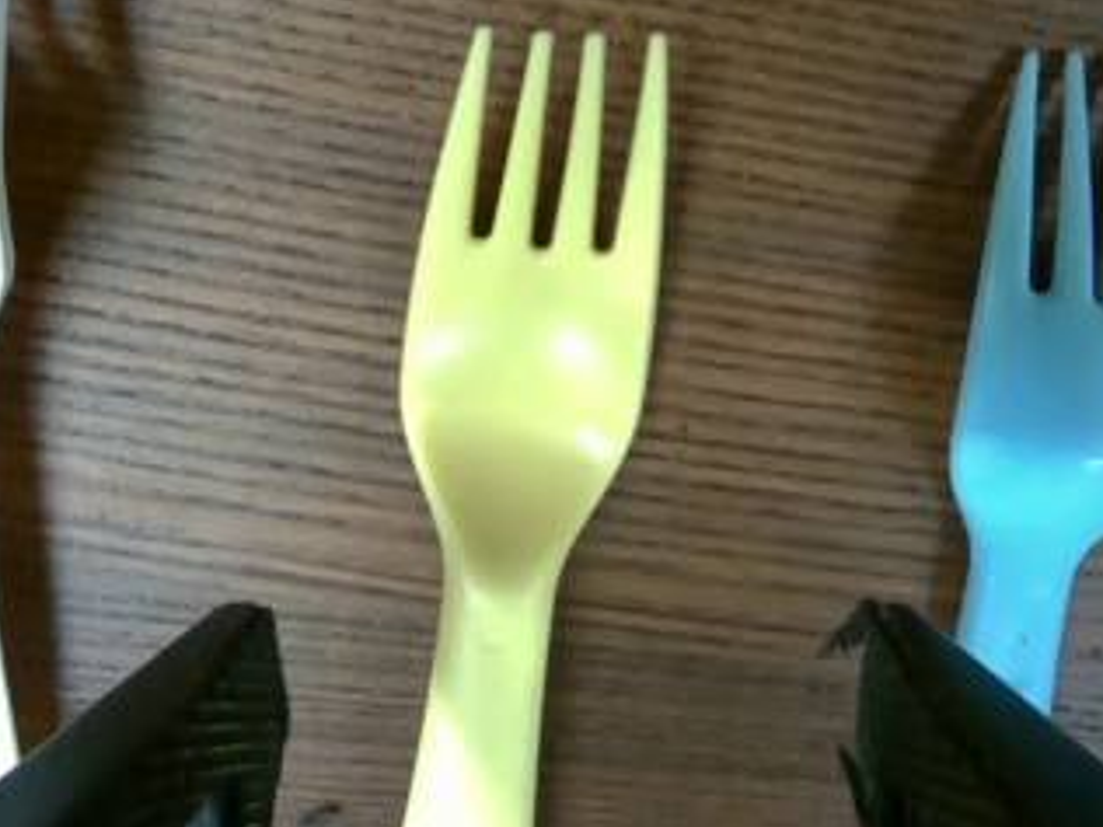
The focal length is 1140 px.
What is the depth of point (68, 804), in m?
0.061
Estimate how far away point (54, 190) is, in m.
0.117
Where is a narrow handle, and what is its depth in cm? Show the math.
Location: (472, 807)
Edge pixels: (425, 724), (540, 734)
Apparent size = √((540 − 425)² + (734 − 724)²) = 115 px
True size ≈ 1.4 cm
Depth = focal length × true size / apparent size = 1140 × 1.4 / 115 = 13.9 cm
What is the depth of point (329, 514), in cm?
13.0
